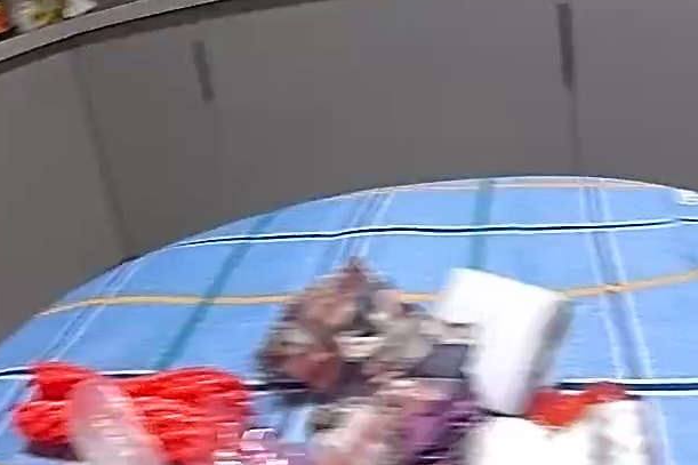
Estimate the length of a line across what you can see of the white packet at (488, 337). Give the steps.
Real span ≈ 5.2 cm
Edges: (434, 313), (551, 365)
Span in the image = √((551 − 434)² + (365 − 313)²) = 128 px
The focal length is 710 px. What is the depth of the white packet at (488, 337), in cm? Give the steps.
Distance from the camera = focal length × real span ÷ span in the image = 710 × 5.2 ÷ 128 = 28.8 cm
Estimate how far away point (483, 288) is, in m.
0.291
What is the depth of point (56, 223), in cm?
166.7
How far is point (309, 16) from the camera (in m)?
1.392
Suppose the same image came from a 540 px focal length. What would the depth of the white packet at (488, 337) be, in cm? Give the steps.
Distance from the camera = focal length × real span ÷ span in the image = 540 × 5.2 ÷ 128 = 21.9 cm
